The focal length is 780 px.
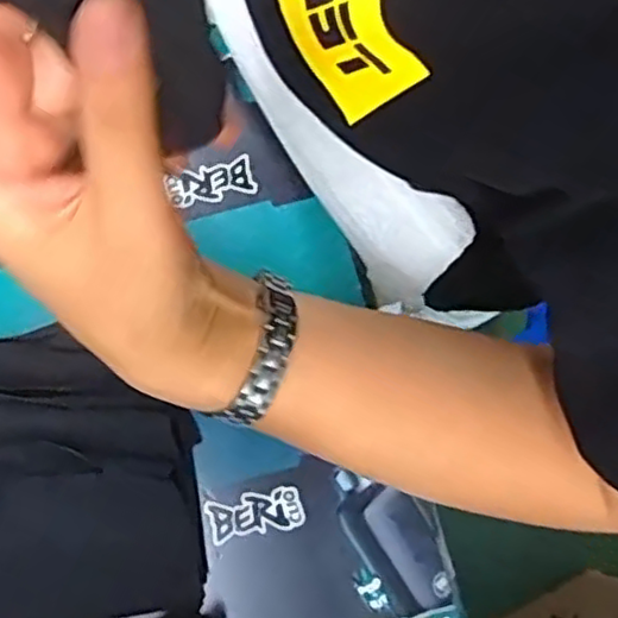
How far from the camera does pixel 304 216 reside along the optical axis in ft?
1.230

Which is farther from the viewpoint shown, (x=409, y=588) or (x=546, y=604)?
(x=546, y=604)

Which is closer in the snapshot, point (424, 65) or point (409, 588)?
point (424, 65)

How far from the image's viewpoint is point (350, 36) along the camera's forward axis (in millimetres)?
234

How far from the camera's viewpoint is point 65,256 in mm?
214

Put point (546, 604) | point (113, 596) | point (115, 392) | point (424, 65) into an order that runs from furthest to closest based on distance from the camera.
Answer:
1. point (546, 604)
2. point (115, 392)
3. point (113, 596)
4. point (424, 65)

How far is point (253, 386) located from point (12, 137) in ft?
0.387

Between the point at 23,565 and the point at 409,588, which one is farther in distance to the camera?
the point at 409,588

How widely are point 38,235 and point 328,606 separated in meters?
0.210

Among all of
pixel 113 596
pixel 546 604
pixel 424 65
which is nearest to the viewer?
pixel 424 65

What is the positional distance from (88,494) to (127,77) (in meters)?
0.178

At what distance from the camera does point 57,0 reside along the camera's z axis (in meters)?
0.192

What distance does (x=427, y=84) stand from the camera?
22.9 centimetres

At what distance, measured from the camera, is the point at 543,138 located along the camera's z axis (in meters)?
0.218

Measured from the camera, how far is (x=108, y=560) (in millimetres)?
293

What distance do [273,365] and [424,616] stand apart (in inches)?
5.57

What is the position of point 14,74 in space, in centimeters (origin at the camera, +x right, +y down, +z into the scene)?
(-7.8, -6.2, 20.1)

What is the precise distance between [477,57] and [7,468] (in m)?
0.230

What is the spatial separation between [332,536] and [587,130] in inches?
8.03

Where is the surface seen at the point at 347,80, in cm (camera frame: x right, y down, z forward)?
(1.1, -7.0, 24.8)

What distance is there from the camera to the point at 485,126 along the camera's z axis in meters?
0.228

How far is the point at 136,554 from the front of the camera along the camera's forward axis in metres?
0.295

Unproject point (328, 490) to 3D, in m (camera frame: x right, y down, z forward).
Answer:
(0.008, 0.080, 0.343)
